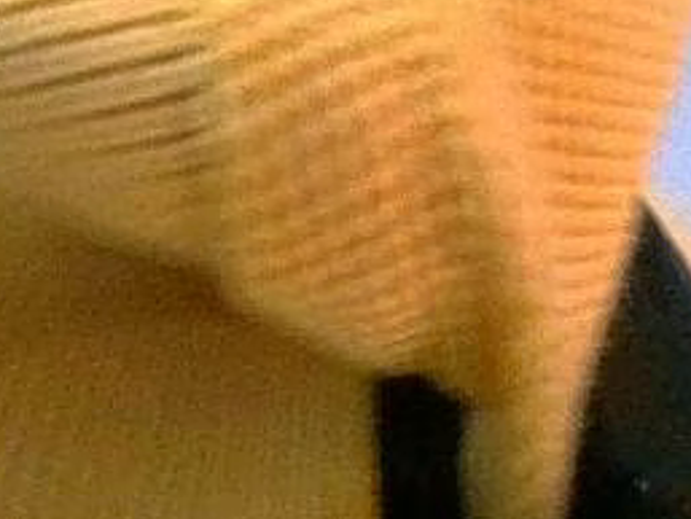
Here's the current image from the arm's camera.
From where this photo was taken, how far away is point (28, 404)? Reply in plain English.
The camera sees point (28, 404) at a depth of 2.6 inches.
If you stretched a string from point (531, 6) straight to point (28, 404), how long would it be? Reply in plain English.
A straight line from point (531, 6) to point (28, 404) would be 1.5 inches long.
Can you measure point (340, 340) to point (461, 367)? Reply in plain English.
The 3D distance between point (340, 340) and point (461, 367) comes to 0.3 inches.
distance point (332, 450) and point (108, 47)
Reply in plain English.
A string stretched from point (332, 450) to point (108, 47) would measure 1.0 inches.
